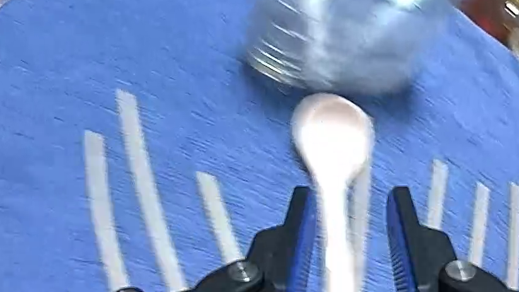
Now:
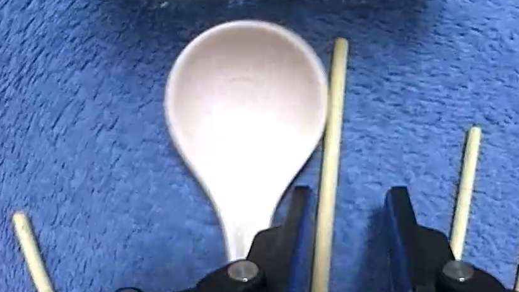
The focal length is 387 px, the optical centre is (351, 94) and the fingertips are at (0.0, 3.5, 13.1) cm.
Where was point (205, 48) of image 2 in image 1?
[311, 105]
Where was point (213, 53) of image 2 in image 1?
[315, 108]
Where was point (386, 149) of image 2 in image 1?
[395, 169]
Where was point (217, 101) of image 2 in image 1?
[315, 135]
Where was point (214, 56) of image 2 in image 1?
[316, 110]
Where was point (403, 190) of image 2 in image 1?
[405, 189]
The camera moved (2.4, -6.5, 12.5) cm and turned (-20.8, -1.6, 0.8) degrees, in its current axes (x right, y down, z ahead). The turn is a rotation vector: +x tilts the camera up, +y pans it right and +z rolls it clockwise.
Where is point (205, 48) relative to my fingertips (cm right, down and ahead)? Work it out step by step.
Same point in image 1: (311, 105)
Lens distortion: small
Without the rotation = (311, 105) rotated by (20.8, 1.6, -0.8) degrees = (319, -40)
Disparity in x = 319 − 205 = 114 px
Pixels from centre = 319 − 351 = -32 px
Depth = (focal length × move right − pixels from centre × move ahead) ÷ disparity = (387 × 2.4 − (-32) × 12.5) ÷ 114 = (928.8 − (-400)) ÷ 114 = 1328.8 ÷ 114 = 11.7 cm
Right of the camera ≈ -4.7 cm
Down from the camera ≈ -1.5 cm
From the fingertips = (right, down, depth) − fingertips = (-4.7, -1.5, 11.7) − (0.0, 3.5, 13.1) = (-4.7, -5.0, -1.4) cm
Between the fingers? no
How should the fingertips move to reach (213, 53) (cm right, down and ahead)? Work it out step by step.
Same point in image 1: (315, 108)
Lens distortion: small
Without the rotation = (315, 108) rotated by (20.8, 1.6, -0.8) degrees = (324, -37)
Disparity in x = 324 − 213 = 111 px
Pixels from centre = 324 − 351 = -27 px
Depth = (focal length × move right − pixels from centre × move ahead) ÷ disparity = (387 × 2.4 − (-27) × 12.5) ÷ 111 = (928.8 − (-337.5)) ÷ 111 = 1266.3 ÷ 111 = 11.4 cm
Right of the camera ≈ -4.3 cm
Down from the camera ≈ -1.3 cm
From the fingertips = (right, down, depth) − fingertips = (-4.3, -1.3, 11.4) − (0.0, 3.5, 13.1) = (-4.3, -4.8, -1.7) cm
Between the fingers? no
